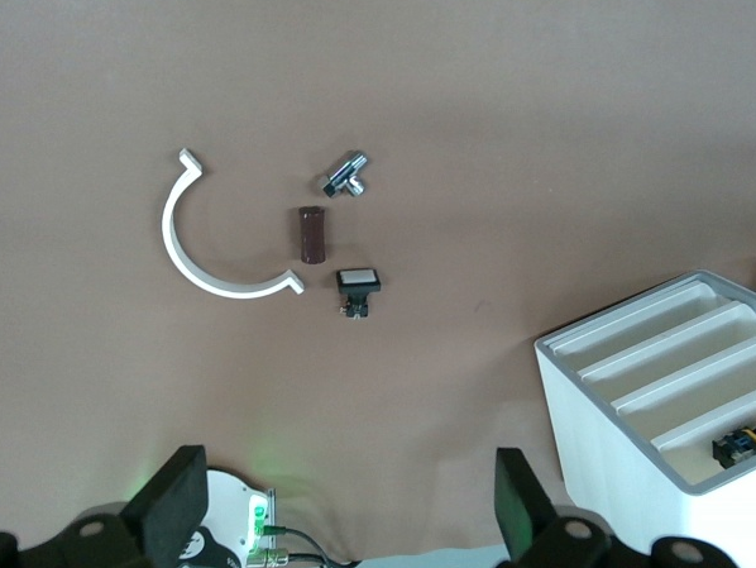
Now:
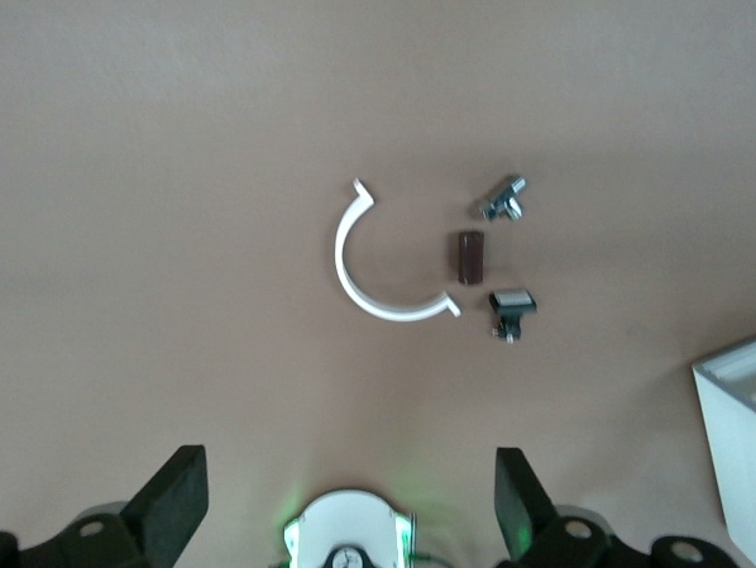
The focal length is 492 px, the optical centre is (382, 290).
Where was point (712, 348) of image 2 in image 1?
[553, 325]
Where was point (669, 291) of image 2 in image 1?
[513, 271]
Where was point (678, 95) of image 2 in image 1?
[519, 77]
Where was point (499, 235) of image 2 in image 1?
[343, 212]
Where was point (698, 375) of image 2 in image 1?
[539, 351]
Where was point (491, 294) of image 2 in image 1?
[337, 272]
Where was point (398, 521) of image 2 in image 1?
[253, 497]
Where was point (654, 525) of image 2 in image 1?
hidden
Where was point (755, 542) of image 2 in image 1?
[582, 496]
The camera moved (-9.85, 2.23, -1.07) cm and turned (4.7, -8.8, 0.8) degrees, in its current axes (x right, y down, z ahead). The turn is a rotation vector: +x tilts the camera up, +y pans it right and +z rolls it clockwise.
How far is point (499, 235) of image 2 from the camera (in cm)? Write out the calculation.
Match in image 1: (343, 212)
Lens distortion: small
With the camera's turn undone = (343, 212) rotated by (-4.7, 8.8, -0.8) degrees = (418, 253)
Parallax in x = 418 - 499 = -81 px
Pixels from centre = 418 - 382 = 36 px
Depth = (focal length * move right - pixels from centre * move ahead) / parallax = (492 * (-9.85) - 36 * (-1.07)) / (-81) = (-4846.2 - (-38.52)) / (-81) = -4807.68 / (-81) = 59.4 cm
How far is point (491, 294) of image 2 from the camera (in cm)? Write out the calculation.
Match in image 1: (337, 272)
Lens distortion: small
With the camera's turn undone = (337, 272) rotated by (-4.7, 8.8, -0.8) degrees = (413, 313)
Parallax in x = 413 - 491 = -78 px
Pixels from centre = 413 - 382 = 31 px
Depth = (focal length * move right - pixels from centre * move ahead) / parallax = (492 * (-9.85) - 31 * (-1.07)) / (-78) = (-4846.2 - (-33.17)) / (-78) = -4813.03 / (-78) = 61.7 cm
